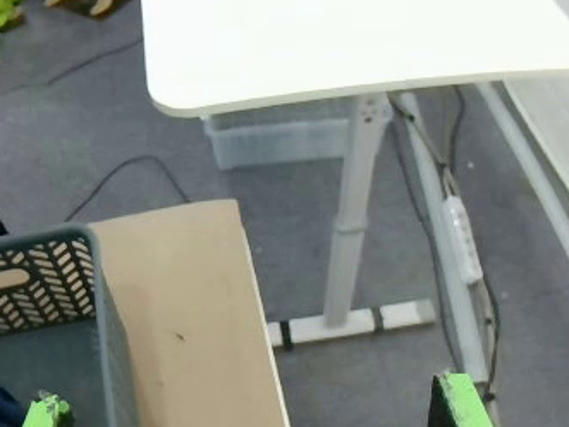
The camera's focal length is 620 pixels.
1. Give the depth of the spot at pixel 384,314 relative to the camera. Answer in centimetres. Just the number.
150.2
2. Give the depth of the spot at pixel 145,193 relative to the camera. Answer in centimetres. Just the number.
177.0
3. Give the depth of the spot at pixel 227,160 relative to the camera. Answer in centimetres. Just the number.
181.9
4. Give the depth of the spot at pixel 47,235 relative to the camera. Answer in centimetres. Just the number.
43.9
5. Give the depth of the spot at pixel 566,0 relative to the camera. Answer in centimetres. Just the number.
151.6
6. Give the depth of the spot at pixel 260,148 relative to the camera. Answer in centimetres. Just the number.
179.8
